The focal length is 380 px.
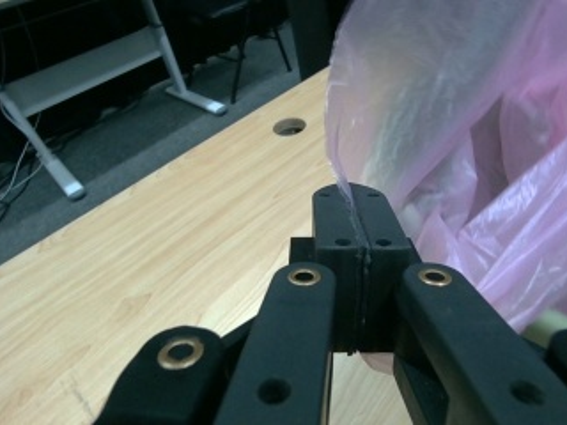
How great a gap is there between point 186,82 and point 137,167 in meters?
0.706

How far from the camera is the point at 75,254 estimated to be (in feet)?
1.475

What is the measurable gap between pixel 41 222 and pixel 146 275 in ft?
4.738

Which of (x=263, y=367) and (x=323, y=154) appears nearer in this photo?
(x=263, y=367)

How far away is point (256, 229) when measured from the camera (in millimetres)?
428

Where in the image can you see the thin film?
(507,160)

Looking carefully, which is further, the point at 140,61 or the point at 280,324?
the point at 140,61

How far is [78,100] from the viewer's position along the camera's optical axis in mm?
1995

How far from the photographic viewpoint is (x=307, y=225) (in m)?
0.417

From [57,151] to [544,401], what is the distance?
2.253m

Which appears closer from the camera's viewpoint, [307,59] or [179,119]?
[307,59]

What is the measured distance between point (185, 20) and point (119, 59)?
41.8 centimetres

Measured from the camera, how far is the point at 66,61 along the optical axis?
5.810 feet

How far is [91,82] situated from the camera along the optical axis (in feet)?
6.006

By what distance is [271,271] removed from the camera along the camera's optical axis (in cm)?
38.0

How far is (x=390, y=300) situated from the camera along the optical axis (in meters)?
0.085

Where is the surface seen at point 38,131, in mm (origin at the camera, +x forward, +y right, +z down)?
(1915, -1166, -386)

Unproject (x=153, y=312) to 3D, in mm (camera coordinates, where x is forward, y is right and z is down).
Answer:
(372, -122, 94)
